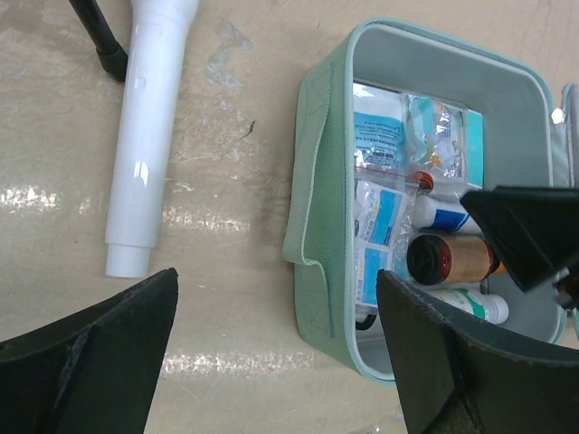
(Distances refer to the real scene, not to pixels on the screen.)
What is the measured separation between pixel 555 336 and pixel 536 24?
0.409 metres

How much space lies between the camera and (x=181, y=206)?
0.261 m

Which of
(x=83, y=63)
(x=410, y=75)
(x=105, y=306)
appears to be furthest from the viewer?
(x=410, y=75)

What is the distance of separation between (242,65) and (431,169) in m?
0.190

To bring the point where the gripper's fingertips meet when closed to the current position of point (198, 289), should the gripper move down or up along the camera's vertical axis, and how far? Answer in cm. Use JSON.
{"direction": "down", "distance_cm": 2.8}

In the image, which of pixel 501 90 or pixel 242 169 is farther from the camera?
pixel 501 90

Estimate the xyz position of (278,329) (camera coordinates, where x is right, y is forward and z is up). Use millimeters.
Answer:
(-14, 284, -88)

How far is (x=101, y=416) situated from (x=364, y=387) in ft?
0.881

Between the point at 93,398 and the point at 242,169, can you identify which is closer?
the point at 93,398

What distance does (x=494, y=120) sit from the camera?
0.362 meters

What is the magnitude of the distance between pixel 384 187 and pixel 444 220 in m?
0.072

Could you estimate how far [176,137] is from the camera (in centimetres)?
26.4

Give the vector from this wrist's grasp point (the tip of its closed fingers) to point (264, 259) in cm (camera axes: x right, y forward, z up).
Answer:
(-1.7, 13.6, -0.7)

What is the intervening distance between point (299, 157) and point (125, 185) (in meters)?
0.119

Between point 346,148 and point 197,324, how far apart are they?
16.4 cm

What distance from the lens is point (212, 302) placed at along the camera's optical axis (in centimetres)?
26.5

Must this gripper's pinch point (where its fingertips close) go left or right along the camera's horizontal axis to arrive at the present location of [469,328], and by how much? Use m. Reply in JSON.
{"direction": "right", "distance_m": 0.051}

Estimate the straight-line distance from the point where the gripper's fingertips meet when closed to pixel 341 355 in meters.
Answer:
0.111

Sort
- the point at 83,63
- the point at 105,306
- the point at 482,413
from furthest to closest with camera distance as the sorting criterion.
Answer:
the point at 83,63
the point at 105,306
the point at 482,413

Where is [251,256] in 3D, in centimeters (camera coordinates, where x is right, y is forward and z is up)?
(-3.4, 28.0, -2.9)

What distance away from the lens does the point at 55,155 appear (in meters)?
0.231

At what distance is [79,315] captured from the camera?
95mm

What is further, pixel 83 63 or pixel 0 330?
pixel 83 63

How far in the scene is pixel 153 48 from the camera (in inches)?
8.89

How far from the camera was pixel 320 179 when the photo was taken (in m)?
0.246

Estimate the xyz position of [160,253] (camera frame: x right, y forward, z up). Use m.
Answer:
(-0.097, 0.253, -0.024)

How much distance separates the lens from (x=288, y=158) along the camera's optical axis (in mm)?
300
